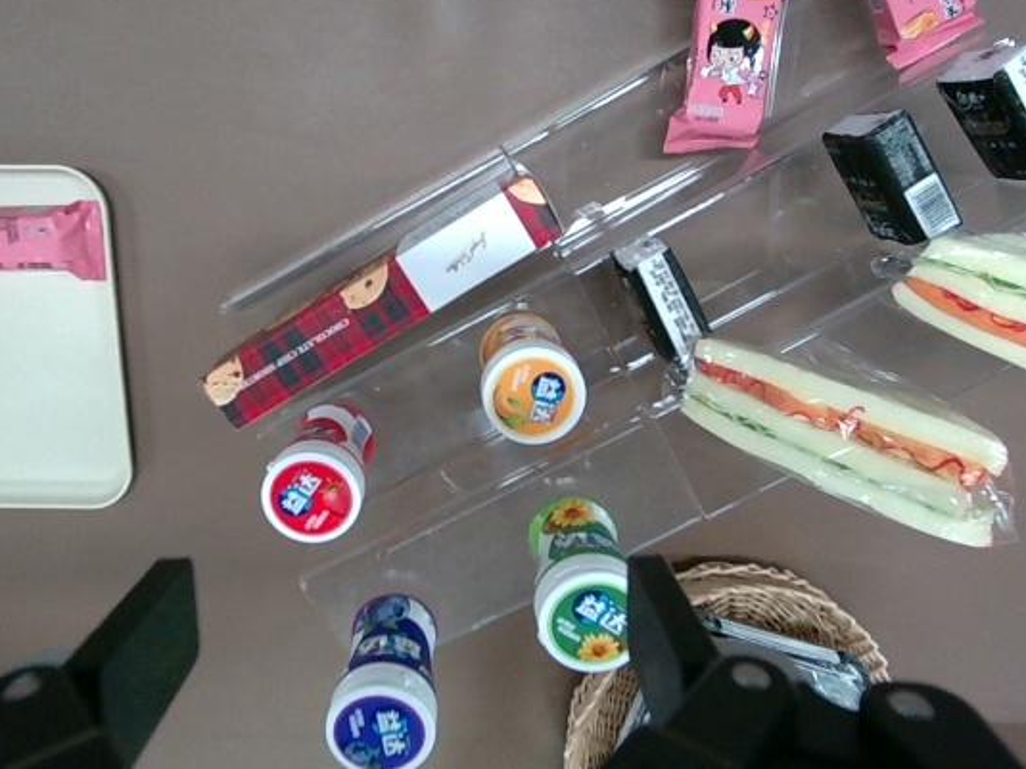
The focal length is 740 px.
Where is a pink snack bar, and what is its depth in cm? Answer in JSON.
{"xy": [722, 112], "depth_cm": 45.9}
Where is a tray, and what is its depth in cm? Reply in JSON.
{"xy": [6, 415], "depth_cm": 57.0}
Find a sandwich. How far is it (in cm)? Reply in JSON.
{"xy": [875, 443], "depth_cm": 33.8}
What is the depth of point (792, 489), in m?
0.585
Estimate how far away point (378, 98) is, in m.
0.521
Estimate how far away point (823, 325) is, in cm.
44.1
